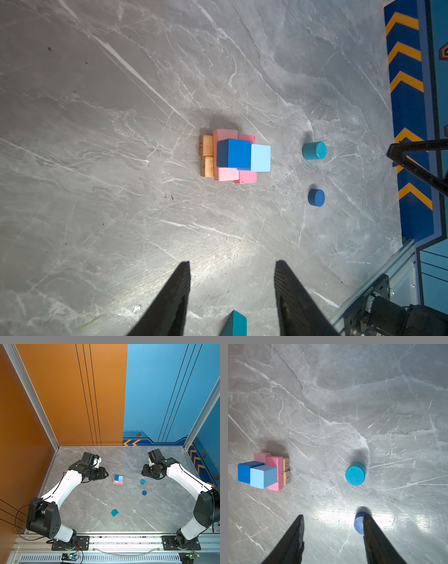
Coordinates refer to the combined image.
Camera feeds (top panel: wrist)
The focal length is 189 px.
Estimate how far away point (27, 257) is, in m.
0.167
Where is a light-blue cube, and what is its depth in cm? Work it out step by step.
Pixel: (260, 157)
Edges: (260, 171), (261, 144)
Apparent span = √((261 − 260)² + (171 − 144)²) = 27 px
Real span ≈ 3.0 cm
Depth = focal length × real span / apparent span = 189 × 3.0 / 27 = 21.0 cm
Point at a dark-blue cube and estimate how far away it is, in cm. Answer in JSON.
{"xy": [234, 152], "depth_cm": 20.5}
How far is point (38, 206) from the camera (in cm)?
17.0
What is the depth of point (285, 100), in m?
0.330
